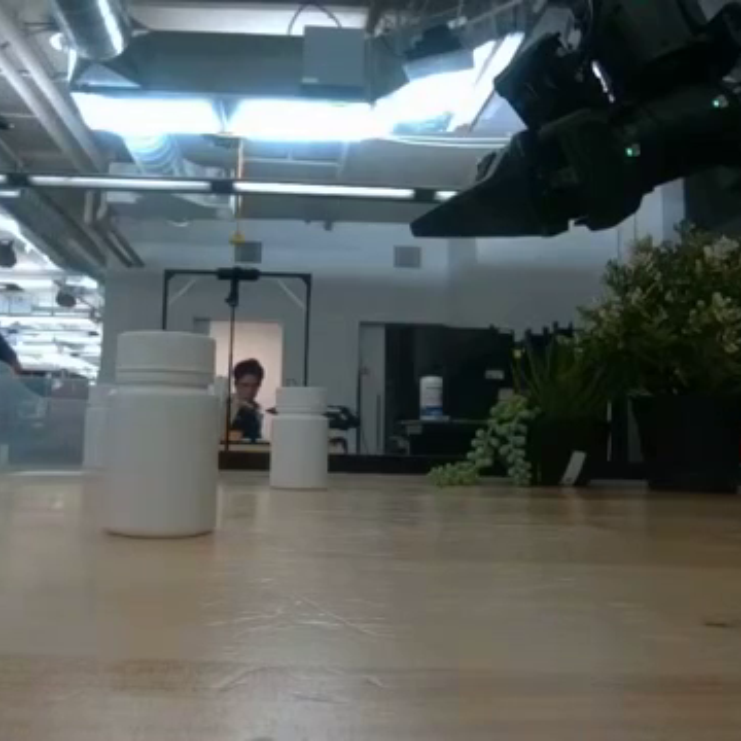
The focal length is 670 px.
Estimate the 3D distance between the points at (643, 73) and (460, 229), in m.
0.16
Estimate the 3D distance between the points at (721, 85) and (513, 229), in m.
0.15
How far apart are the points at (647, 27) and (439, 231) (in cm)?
17.9
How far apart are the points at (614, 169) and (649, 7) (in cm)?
15.4
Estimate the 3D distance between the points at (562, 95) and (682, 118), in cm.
7.6
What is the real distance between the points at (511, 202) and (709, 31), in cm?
15.9
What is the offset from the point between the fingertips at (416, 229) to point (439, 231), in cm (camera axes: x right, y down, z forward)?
1.3, 0.3, -0.8
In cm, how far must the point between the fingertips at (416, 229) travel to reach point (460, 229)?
2.9
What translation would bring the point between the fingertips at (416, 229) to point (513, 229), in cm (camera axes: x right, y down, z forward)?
5.7, 0.5, -2.2
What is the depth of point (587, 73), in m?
0.39
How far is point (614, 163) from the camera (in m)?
0.35
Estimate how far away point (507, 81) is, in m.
0.44
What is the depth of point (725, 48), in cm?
41.4
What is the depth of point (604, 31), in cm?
44.0
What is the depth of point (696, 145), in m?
0.41
